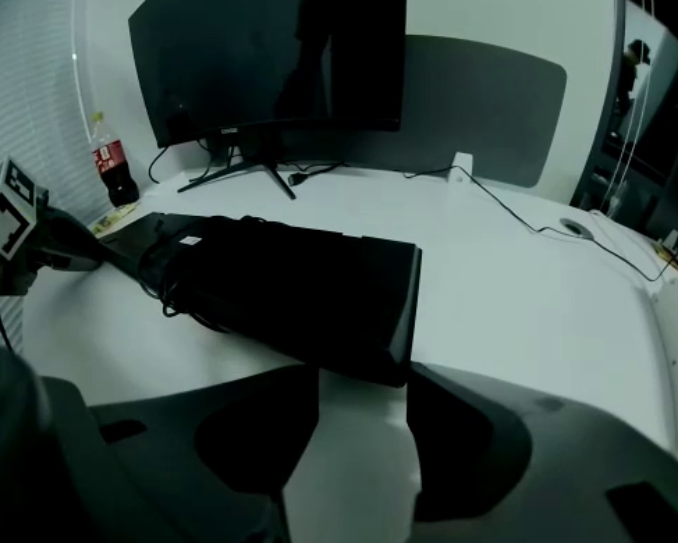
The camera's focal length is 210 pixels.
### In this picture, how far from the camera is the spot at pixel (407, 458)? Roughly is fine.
Estimated at 9 centimeters.

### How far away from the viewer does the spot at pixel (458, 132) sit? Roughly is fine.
Depth: 29 centimeters.

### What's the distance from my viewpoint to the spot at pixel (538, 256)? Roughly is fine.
It's about 18 centimeters away.

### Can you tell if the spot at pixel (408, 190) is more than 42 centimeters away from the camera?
no

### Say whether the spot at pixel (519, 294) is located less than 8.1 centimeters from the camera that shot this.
no

